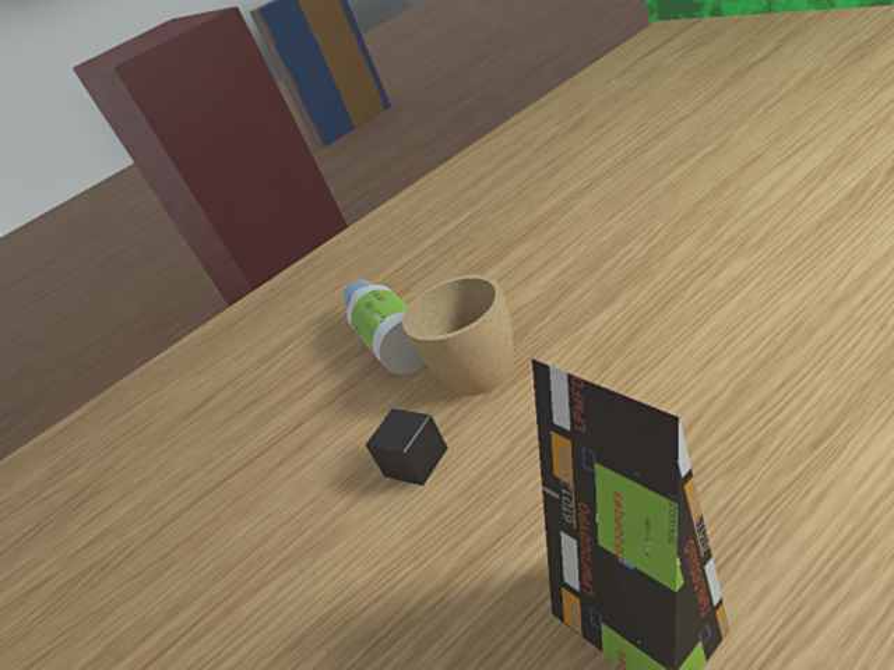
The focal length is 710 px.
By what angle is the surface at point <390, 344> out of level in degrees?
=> 89
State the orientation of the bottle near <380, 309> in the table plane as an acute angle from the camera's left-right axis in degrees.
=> 63
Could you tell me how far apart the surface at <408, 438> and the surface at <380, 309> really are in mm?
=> 140
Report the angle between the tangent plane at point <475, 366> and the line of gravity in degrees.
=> 10
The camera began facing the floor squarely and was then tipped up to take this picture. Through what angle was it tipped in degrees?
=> 57
